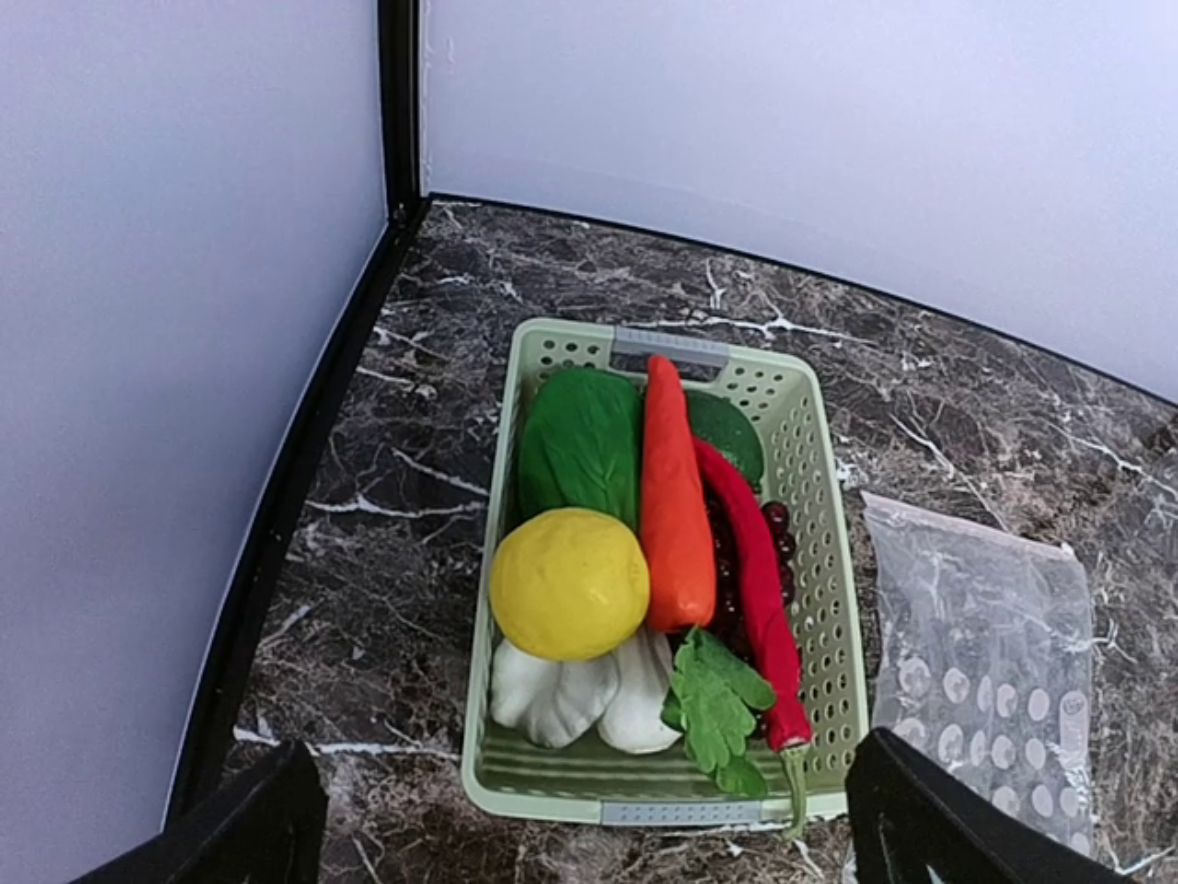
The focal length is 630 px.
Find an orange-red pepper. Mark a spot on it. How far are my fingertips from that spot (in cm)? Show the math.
Where the fingertips would meet: pixel (588, 779), depth ~ 9.2 cm
Orange-red pepper: pixel (674, 498), depth ~ 33.6 cm
Ahead = object depth - fingertip depth = 33.6 - 9.2 = 24.4 cm
Right of the fingertips ~ 5.2 cm
Down from the fingertips ~ -2.5 cm
Straight-line distance = sqrt(ahead**2 + right**2 + down**2) = sqrt(24.4**2 + 5.2**2 + (-2.5)**2) = 25.1 cm
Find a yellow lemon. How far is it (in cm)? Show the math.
Pixel: (569, 582)
Opposite edges: (490, 585), (648, 585)
Span in the image = 648 - 490 = 158 px
Actual span ~ 7.5 cm
Depth = focal length * actual span / span in the image = 630 * 7.5 / 158 = 29.9 cm
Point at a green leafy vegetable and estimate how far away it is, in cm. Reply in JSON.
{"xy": [582, 442], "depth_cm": 37.7}
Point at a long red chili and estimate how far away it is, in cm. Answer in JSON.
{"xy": [755, 590], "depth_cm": 32.7}
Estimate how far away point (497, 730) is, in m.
0.334
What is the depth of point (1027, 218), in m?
0.524
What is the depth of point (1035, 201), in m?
0.507
